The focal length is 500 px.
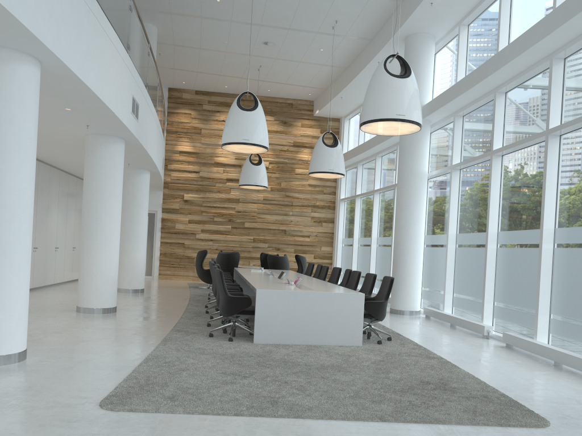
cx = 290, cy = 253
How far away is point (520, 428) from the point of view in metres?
3.91

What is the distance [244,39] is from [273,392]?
36.2 ft

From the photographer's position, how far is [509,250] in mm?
8329

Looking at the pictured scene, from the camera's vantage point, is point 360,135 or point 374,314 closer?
point 374,314

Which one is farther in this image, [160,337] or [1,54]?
[160,337]

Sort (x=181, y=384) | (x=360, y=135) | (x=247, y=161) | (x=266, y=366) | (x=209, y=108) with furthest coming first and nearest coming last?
(x=209, y=108)
(x=360, y=135)
(x=247, y=161)
(x=266, y=366)
(x=181, y=384)

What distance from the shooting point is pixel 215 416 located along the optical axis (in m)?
3.82

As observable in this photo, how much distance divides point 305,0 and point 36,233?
8149 millimetres

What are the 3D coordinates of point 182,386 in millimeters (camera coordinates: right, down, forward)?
(-975, 1197, 4516)

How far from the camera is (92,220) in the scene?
866cm

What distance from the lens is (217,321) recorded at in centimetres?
855

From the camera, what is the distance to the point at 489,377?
5.58 metres

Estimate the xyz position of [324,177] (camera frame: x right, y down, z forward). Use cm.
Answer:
(82, -183, 1222)

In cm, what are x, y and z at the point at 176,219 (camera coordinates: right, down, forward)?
(-400, -117, 1762)

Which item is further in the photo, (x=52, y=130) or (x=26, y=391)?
(x=52, y=130)

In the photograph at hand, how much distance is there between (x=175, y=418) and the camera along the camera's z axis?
373cm

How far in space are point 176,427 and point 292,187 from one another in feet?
49.4

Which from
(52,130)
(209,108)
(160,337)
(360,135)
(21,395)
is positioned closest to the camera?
(21,395)

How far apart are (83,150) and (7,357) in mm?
6429

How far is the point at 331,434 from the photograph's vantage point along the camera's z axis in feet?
11.7

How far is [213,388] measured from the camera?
4.53 metres

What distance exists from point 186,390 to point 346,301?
10.0ft

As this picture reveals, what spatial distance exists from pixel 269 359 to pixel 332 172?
662 centimetres
